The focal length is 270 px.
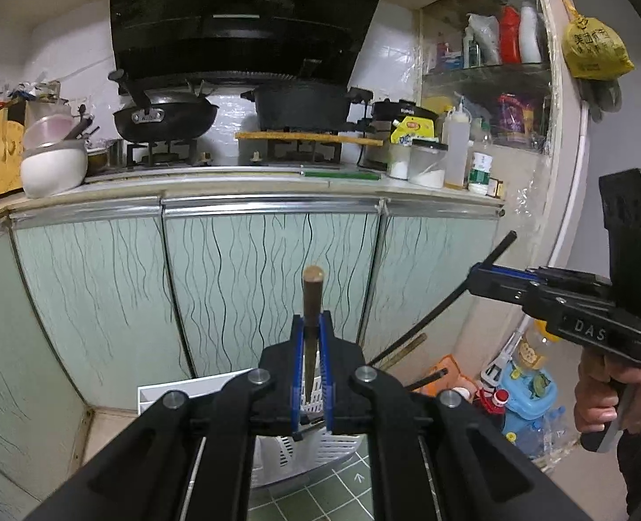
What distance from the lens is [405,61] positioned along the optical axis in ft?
3.078

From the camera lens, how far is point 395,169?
70.0cm

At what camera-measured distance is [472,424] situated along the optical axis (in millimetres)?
54

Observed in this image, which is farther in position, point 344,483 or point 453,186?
point 453,186

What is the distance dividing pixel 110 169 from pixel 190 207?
403 mm

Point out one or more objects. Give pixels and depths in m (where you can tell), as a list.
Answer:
- holder [308, 455]: 0.247 m
- black pot [304, 104]: 0.639 m
- counter [238, 177]: 0.483 m
- wok [162, 117]: 0.507 m
- black stick [441, 305]
- brown wooden chopstick [312, 300]: 0.100 m

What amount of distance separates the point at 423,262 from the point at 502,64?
2.463ft

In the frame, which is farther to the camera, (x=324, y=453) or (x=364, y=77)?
(x=364, y=77)

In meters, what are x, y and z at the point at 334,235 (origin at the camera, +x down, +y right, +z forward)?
(-0.053, 0.029, 0.566)

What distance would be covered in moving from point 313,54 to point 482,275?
964mm

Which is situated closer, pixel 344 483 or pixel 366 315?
pixel 344 483

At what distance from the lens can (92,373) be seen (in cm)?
52.9

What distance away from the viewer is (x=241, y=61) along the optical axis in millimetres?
746

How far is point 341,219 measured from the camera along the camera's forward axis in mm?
556

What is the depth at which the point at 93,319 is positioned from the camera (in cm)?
47.3

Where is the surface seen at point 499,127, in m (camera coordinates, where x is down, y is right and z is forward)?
(-0.443, 0.609, 0.687)

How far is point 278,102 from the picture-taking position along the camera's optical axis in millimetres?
643

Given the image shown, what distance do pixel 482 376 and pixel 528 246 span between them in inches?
17.55
